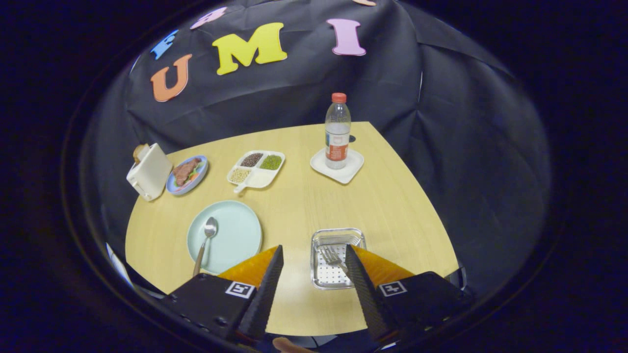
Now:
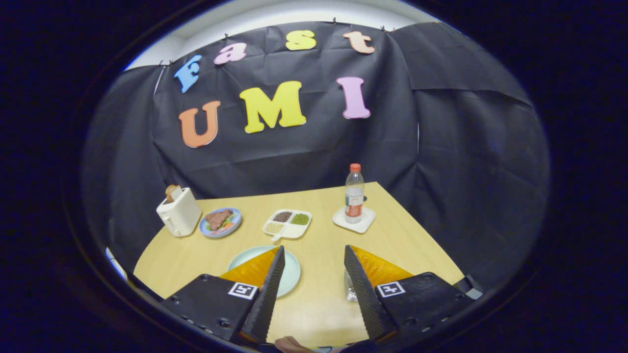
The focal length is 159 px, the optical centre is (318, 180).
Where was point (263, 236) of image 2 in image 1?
[228, 187]
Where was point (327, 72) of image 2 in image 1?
[317, 15]
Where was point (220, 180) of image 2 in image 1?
[193, 128]
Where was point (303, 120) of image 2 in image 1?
[283, 56]
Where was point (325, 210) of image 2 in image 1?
[302, 150]
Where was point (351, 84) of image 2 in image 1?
[344, 25]
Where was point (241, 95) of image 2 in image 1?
[214, 43]
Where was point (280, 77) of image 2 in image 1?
[260, 21]
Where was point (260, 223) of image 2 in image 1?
[226, 171]
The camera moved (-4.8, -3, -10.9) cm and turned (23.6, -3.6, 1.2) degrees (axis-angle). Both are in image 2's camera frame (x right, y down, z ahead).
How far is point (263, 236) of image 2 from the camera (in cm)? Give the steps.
Match in image 1: (228, 187)
Lens distortion: too large to triangulate
Depth by eye ≈ 49.8 cm
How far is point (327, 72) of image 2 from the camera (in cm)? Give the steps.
Match in image 1: (317, 15)
Lens distortion: too large to triangulate
Depth by eye ≈ 71.5 cm
